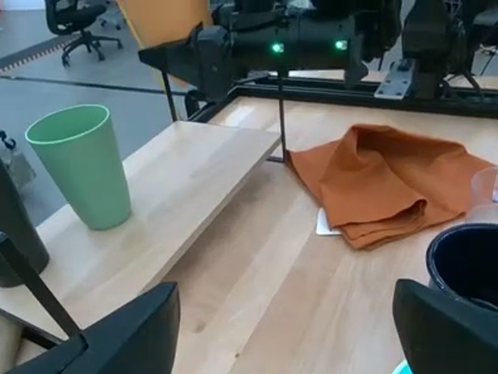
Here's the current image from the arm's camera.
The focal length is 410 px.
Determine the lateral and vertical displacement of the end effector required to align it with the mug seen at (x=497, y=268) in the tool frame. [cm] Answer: right 20.6, down 9.8
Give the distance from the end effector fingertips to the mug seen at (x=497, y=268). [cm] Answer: 32.2
